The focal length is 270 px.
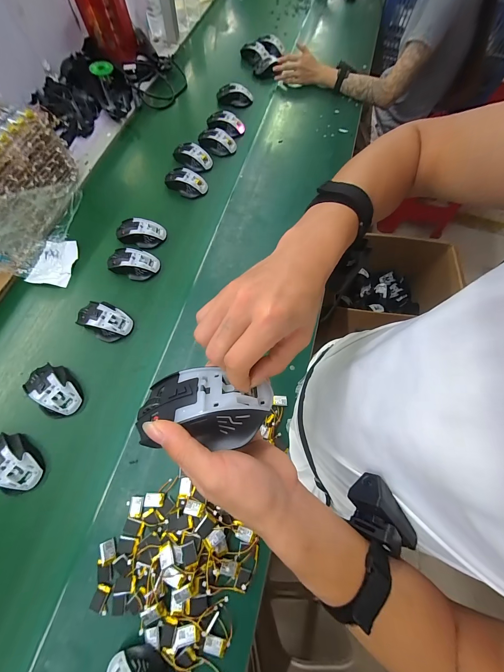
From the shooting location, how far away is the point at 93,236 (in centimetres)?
67.3

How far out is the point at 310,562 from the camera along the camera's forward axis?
0.650 feet

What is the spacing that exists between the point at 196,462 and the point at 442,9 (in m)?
1.38

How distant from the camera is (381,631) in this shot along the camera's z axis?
21.2 cm

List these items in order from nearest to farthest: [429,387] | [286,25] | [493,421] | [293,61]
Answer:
[493,421]
[429,387]
[293,61]
[286,25]

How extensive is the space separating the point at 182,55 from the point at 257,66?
302 millimetres

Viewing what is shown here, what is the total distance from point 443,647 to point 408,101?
5.176ft

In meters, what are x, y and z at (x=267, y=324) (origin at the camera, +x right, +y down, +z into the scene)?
(0.011, -0.008, 0.180)

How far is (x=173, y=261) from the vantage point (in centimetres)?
67.1

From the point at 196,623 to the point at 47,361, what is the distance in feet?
1.75

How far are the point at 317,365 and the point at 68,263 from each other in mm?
631

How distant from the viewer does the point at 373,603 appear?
0.21 meters

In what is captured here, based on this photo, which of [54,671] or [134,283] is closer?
[54,671]

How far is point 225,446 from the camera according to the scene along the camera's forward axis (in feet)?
0.69

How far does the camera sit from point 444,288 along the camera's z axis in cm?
138.9

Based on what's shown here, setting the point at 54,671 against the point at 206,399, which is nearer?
the point at 206,399

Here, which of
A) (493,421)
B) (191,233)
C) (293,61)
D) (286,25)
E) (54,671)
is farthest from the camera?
(286,25)

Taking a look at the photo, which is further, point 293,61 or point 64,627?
point 293,61

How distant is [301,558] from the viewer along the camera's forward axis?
19.7cm

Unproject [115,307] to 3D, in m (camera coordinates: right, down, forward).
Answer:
(-0.296, -0.061, 0.586)

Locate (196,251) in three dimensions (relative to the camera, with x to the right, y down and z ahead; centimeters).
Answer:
(-14.5, -22.0, 69.9)

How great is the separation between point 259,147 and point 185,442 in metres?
0.91

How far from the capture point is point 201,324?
21.2cm
